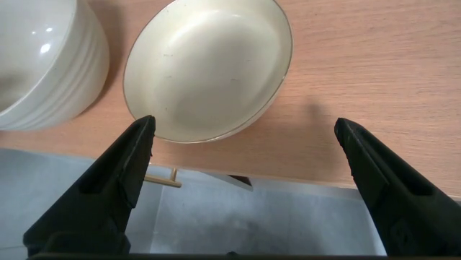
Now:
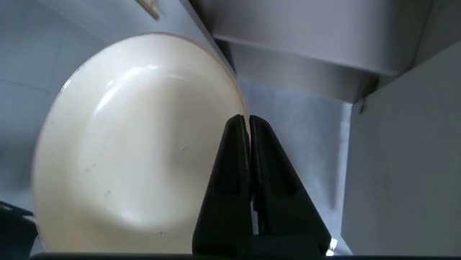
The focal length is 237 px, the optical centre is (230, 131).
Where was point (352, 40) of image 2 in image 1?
hidden
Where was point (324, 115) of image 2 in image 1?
[353, 217]
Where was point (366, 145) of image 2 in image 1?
out of view
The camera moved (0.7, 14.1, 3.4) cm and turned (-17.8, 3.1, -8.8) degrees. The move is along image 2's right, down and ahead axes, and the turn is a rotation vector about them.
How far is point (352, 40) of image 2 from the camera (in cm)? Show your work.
Same point in image 1: hidden, so can't triangulate
Estimated depth ≈ 45.6 cm
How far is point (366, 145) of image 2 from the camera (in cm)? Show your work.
Same point in image 1: out of view, so can't triangulate
Estimated depth ≈ 53.4 cm
